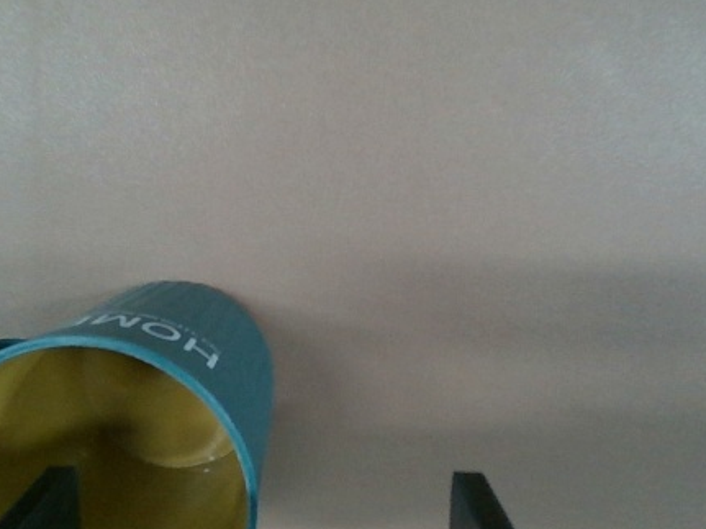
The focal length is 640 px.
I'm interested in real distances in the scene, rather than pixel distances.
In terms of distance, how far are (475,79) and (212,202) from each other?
0.11m

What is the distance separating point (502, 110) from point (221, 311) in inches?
4.95

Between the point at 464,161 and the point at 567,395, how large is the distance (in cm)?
10.1

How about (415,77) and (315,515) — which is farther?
(315,515)

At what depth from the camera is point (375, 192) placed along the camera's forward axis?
0.786 feet

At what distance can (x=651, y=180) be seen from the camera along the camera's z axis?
24.4cm

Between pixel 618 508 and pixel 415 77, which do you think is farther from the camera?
pixel 618 508

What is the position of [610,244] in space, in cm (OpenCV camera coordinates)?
(9.7, -0.8, 24.7)

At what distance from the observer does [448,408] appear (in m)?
0.25

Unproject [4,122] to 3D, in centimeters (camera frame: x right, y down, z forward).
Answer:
(-13.1, -5.4, 22.9)

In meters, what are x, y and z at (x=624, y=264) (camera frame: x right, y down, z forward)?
(0.103, 0.000, 0.248)

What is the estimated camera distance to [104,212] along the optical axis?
23.6 cm

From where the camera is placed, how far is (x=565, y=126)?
9.41 inches

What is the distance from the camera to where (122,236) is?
23.8 cm

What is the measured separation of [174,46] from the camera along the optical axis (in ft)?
0.75

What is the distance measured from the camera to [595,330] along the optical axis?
252 mm

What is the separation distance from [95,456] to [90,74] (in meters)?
0.14

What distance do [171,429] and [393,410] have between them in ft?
0.29

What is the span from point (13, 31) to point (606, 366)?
259 millimetres

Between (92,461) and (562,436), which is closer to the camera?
(92,461)

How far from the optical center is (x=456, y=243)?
24.4 cm
